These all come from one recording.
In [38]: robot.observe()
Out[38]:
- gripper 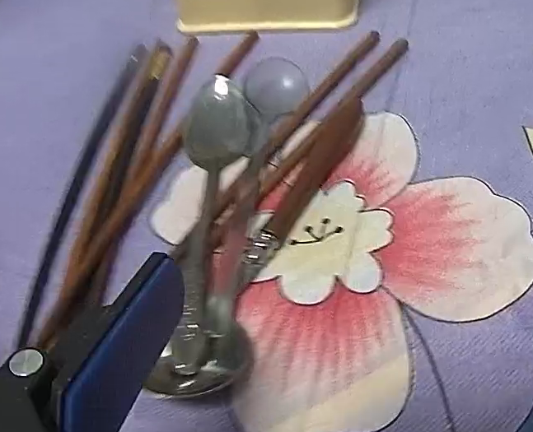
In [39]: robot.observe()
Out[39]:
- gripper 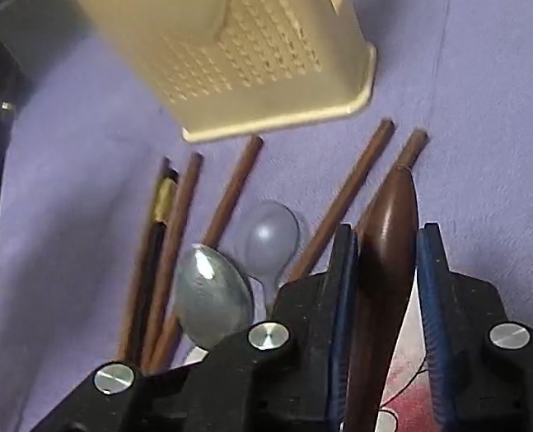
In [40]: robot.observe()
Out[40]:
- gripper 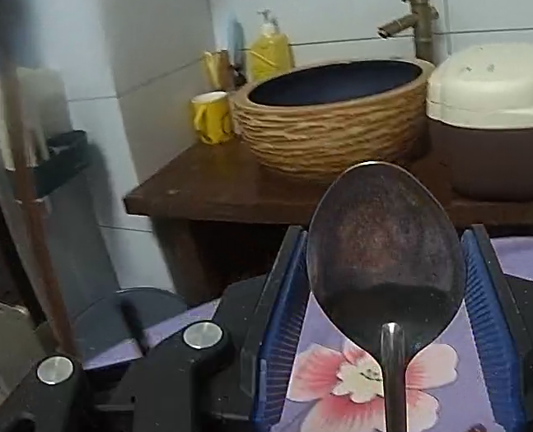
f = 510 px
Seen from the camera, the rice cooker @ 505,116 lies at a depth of 584mm.
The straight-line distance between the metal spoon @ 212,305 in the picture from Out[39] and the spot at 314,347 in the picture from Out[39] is 146mm.
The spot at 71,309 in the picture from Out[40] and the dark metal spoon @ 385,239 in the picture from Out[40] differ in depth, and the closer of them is the dark metal spoon @ 385,239 in the picture from Out[40].
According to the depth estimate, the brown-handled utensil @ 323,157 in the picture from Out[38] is 232mm from the camera.
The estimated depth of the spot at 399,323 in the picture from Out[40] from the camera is 119mm.
